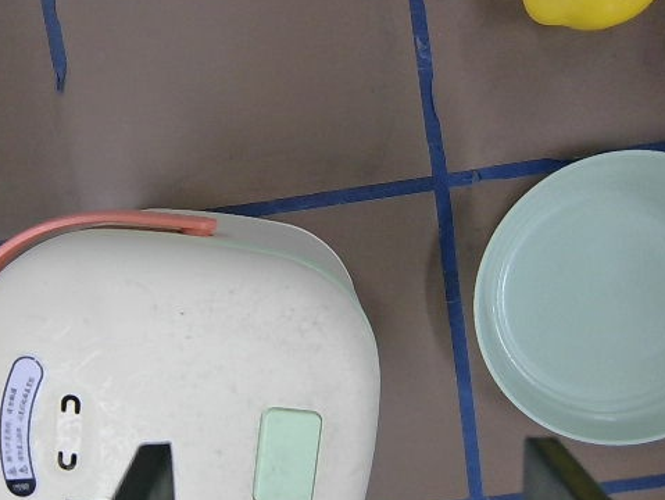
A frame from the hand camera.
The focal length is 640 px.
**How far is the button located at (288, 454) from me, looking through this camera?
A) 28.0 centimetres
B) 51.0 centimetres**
A

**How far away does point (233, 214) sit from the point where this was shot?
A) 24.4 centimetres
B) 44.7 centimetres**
B

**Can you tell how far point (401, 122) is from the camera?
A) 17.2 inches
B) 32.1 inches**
A

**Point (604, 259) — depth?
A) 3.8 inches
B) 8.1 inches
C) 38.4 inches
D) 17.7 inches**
D

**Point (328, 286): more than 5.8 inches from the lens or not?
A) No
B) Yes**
B

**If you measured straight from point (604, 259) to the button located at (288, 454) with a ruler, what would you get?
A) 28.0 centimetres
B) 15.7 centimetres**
A

